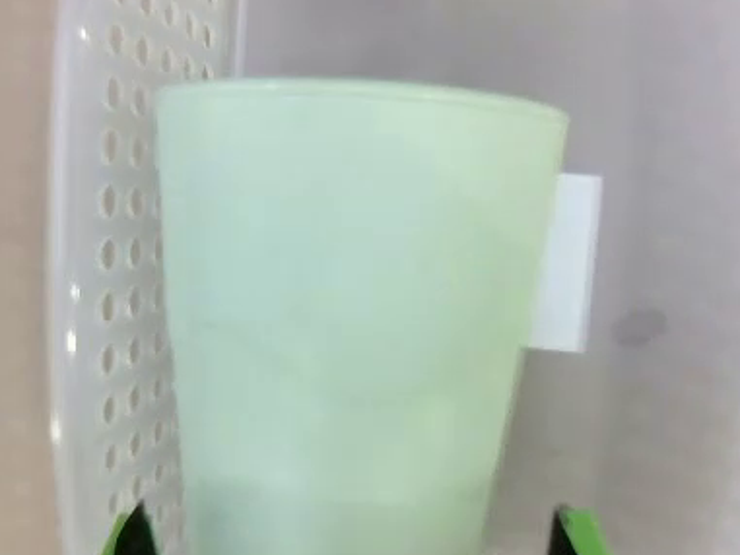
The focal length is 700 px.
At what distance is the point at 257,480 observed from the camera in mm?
129

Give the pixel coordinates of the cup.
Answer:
(352, 387)

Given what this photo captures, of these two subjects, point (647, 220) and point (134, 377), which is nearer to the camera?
point (134, 377)

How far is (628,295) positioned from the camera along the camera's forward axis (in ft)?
0.640

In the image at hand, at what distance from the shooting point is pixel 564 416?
0.658 feet

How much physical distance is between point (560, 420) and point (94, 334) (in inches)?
5.20

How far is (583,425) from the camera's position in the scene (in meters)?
0.200

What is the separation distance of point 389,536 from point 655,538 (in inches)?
4.47

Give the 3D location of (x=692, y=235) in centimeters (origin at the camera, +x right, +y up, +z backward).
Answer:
(9.4, 1.3, -19.1)

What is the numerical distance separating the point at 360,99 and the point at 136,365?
0.307 ft

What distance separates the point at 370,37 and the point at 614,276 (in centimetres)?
9.9

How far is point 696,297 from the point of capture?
19.2cm

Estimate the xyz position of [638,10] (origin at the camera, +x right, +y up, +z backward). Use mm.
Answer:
(78, 79, -187)

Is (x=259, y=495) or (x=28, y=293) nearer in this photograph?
(x=259, y=495)

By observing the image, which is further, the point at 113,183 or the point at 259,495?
the point at 113,183

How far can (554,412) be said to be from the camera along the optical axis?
201mm

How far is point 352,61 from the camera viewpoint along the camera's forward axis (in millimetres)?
199

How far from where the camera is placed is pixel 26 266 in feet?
0.719
